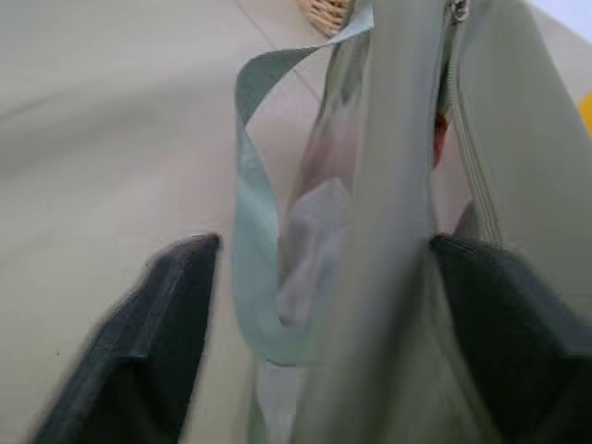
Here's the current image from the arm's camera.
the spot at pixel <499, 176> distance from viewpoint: 10.0 centimeters
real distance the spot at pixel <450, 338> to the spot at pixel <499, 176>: 4.7 centimeters
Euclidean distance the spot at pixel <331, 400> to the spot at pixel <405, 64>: 8.8 centimeters
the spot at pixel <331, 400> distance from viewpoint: 7.9 centimeters
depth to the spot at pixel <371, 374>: 8.2 centimeters
